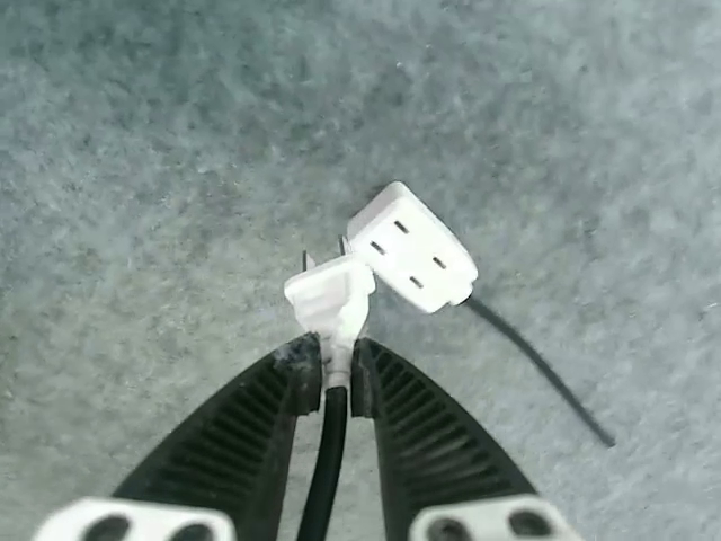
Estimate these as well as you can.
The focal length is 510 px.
[INFO] 3D distance between point column 5, row 145 and point column 548, row 449: 27.9 cm
[INFO] sensor-to-point column 319, row 216 distance: 20.6 cm
[INFO] point column 668, row 152 depth from viewpoint: 20.0 cm
[INFO] spatial distance point column 631, row 398 to point column 371, row 441: 13.2 cm
[INFO] sensor-to-point column 631, row 398 distance: 25.5 cm
[INFO] additional distance point column 548, row 449 beyond point column 175, row 51: 9.3 cm
[INFO] camera range to point column 5, row 145: 18.7 cm
[INFO] point column 371, row 441 distance from viewpoint: 25.9 cm
